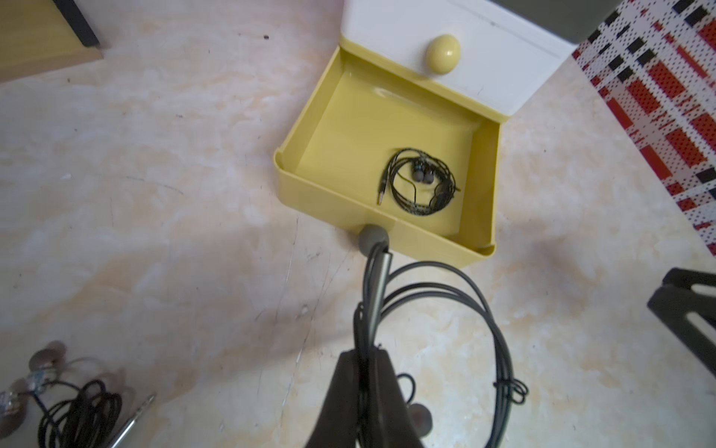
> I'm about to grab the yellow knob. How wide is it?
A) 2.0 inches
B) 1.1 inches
B) 1.1 inches
